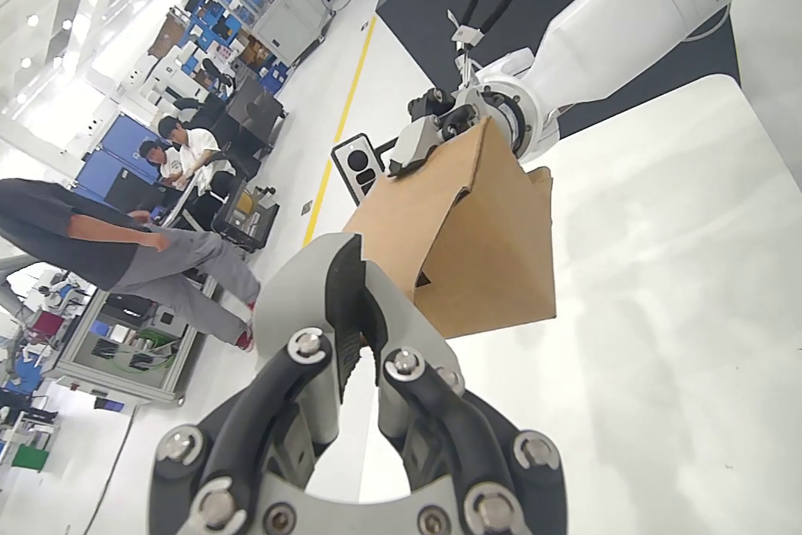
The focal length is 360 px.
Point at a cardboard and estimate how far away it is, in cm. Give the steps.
Location: (484, 276)
Opposite edges: (415, 172), (555, 312)
Size in the image = sqrt((555 - 415)^2 + (312 - 172)^2) = 198 px
Actual size ≈ 9.6 cm
Depth = focal length * actual size / size in the image = 360 * 9.6 / 198 = 17.5 cm
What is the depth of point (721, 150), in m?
0.424
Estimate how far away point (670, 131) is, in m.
0.483
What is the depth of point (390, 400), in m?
0.088
